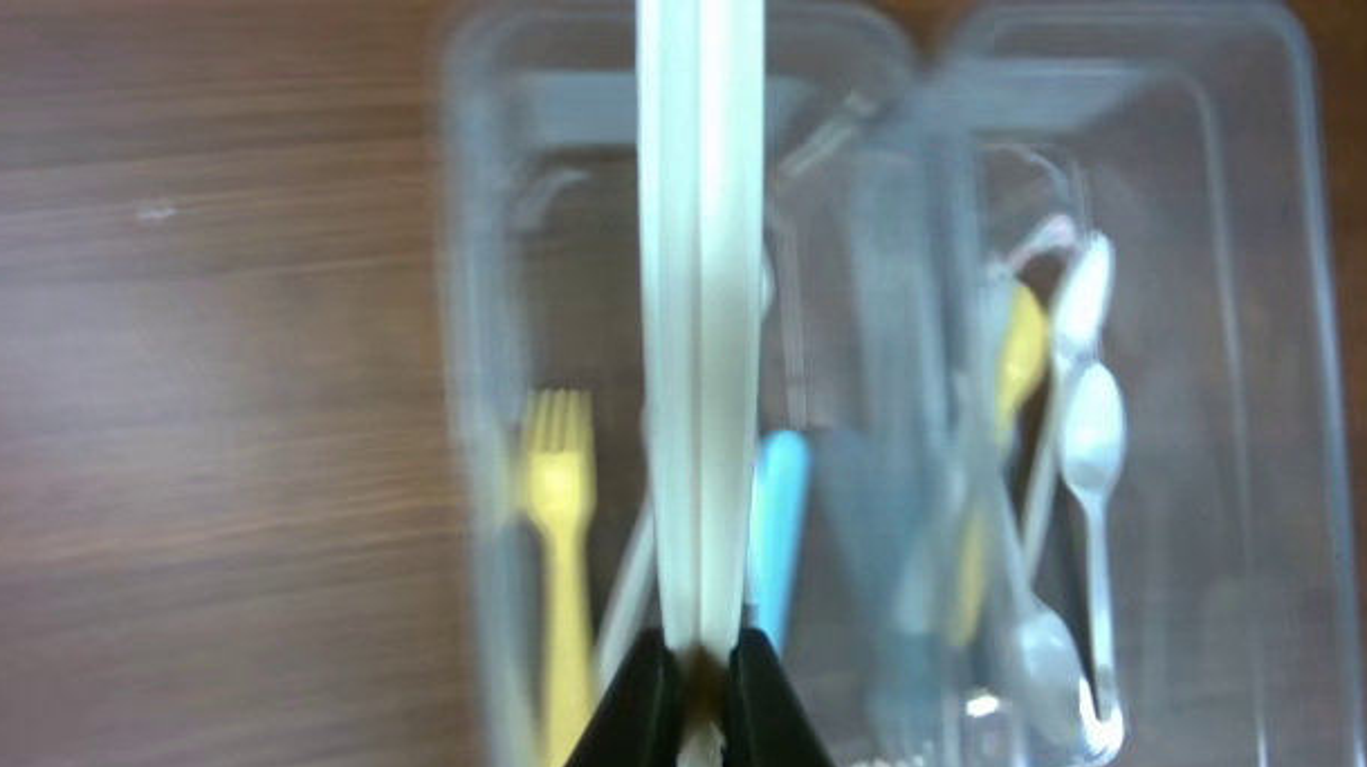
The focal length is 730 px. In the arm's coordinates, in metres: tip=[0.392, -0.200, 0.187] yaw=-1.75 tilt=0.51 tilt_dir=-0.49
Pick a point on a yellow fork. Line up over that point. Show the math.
Yellow fork: at (560, 485)
Spot straight below the gripper: (622, 503)
Gap right in the image ≈ -0.025 m
Gap up in the image ≈ 0.008 m
Image right, in the arm's axes = (cos(yaw), sin(yaw)) = (cos(-1.75), sin(-1.75)) = (-0.178, -0.984)
Image up, in the arm's axes = (-sin(yaw), cos(yaw)) = (0.984, -0.178)
Move = gap right × image right + gap up × image up = -0.025 × (-0.178, -0.984) + 0.008 × (0.984, -0.178) = (0.012, 0.023) m
Target = tip + move = (0.392, -0.200) + (0.012, 0.023) = (0.404, -0.177) m
Length of the move = √(0.012² + 0.023²) = 0.026 m
Lined up to begin with (within 0.02 m)? 0.026 ≥ 0.02, so no
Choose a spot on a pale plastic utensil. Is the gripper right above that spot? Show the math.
Pale plastic utensil: at (1083, 294)
Spot straight below the gripper: (622, 503)
Gap right in the image ≈ 0.207 m
Gap up in the image ≈ 0.092 m
Image right, in the arm's axes = (cos(yaw), sin(yaw)) = (cos(-1.75), sin(-1.75)) = (-0.178, -0.984)
Image up, in the arm's axes = (-sin(yaw), cos(yaw)) = (0.984, -0.178)
Move = gap right × image right + gap up × image up = 0.207 × (-0.178, -0.984) + 0.092 × (0.984, -0.178) = (0.054, -0.220) m
Target = tip + move = (0.392, -0.200) + (0.054, -0.220) = (0.446, -0.420) m
Length of the move = √(0.054² + (-0.220)²) = 0.227 m
Lined up (within 0.02 m)? 0.227 ≥ 0.02, so no
